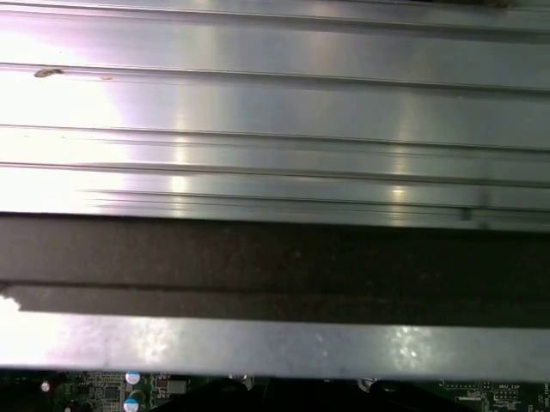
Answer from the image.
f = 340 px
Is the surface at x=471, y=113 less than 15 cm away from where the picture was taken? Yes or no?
No
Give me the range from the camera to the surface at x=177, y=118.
22.6 cm
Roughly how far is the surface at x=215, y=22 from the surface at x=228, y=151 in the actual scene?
8.4 cm
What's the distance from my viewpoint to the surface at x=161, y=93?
22.4 cm
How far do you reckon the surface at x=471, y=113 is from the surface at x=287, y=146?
12.5 cm
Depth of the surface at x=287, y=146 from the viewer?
23.1 cm
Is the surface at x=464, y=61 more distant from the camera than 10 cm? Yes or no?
Yes
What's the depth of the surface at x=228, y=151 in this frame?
23.1 cm
